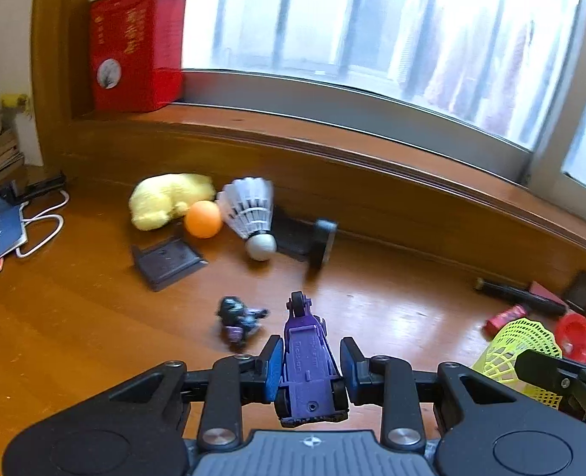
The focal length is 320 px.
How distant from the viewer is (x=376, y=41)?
1.471 feet

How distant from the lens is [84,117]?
38.2cm

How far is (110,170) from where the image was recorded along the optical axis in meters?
0.40

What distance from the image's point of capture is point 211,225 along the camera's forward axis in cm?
32.5

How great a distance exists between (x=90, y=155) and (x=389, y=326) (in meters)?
0.46

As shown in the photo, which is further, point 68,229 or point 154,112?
point 154,112

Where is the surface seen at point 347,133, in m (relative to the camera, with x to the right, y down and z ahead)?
(0.069, -0.137, 0.394)

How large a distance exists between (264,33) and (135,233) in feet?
1.34

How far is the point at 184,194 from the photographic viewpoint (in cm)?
33.7

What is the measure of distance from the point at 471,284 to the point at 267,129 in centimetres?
30.5

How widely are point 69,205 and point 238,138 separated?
0.854 ft

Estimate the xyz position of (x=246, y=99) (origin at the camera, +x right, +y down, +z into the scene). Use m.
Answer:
(-0.072, -0.212, 0.448)

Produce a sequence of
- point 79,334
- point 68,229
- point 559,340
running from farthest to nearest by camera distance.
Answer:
point 68,229 → point 559,340 → point 79,334

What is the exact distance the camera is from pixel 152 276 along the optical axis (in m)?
0.28

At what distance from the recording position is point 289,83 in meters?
0.43

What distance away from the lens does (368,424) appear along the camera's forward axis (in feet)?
0.63

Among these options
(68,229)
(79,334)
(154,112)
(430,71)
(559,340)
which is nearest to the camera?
(79,334)

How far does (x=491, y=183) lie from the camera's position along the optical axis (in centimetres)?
35.4

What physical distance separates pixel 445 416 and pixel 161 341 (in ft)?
0.72

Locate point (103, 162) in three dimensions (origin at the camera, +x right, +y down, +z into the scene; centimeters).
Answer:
(-27.9, -11.6, 39.8)

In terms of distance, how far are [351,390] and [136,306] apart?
22.4 centimetres

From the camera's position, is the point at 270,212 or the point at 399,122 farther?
the point at 399,122

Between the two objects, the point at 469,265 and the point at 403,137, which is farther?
the point at 403,137
